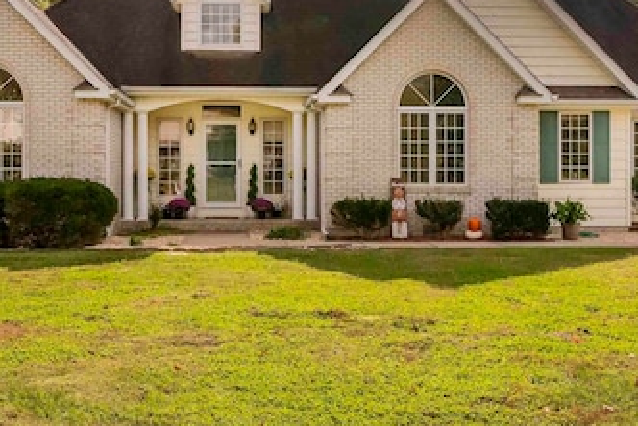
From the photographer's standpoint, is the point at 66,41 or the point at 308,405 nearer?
the point at 308,405

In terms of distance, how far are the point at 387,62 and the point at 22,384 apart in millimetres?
11210

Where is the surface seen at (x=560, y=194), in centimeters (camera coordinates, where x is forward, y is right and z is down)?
(1721, 581, -46)

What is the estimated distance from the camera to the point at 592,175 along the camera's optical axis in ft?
56.4

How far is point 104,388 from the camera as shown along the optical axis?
5.56 m

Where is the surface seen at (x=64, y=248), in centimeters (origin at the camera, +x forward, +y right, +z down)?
(1380, -482, 65)

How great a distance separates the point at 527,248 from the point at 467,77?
3.99 metres

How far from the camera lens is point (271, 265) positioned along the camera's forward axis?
37.5ft

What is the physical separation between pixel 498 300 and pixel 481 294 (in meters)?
0.39

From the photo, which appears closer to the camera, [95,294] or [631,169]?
[95,294]

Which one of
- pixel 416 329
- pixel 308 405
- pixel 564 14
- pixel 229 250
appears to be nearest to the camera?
pixel 308 405

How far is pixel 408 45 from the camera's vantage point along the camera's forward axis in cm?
1517

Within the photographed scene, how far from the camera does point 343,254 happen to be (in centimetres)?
1280

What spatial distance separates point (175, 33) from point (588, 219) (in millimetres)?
11374

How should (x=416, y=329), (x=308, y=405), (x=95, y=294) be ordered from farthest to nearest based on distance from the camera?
(x=95, y=294) > (x=416, y=329) > (x=308, y=405)

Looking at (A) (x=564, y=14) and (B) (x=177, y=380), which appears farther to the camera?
(A) (x=564, y=14)

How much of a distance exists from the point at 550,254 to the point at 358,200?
4.13 meters

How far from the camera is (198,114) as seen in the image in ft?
60.9

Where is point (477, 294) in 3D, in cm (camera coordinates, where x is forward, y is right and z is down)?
(909, 199, 101)

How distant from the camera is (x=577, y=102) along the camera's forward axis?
54.2 ft

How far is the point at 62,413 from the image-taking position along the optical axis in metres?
5.05

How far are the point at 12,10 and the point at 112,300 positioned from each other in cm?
866

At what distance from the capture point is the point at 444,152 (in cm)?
1560
